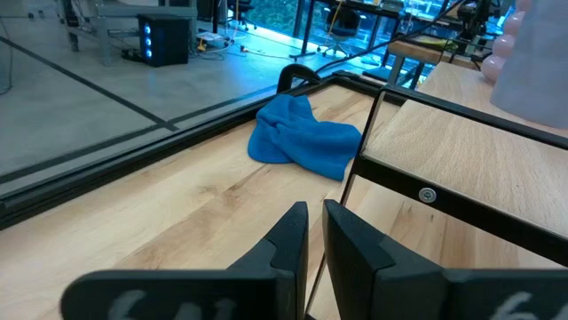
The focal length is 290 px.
Weighing pixel [48, 26] against pixel [4, 81] for camera distance, the nearer is pixel [4, 81].
Comparing pixel [216, 46] and pixel [261, 193], the smaller distance from the camera belongs to pixel [261, 193].
Pixel [126, 137] appears at a camera distance of 197 cm.
Seen from the camera, pixel [233, 295] lies at a depth of 4 cm.
The actual distance between pixel [216, 46] and pixel [126, 137] is close to 268 cm.
The distance from the camera to pixel [299, 57] is 442 cm.
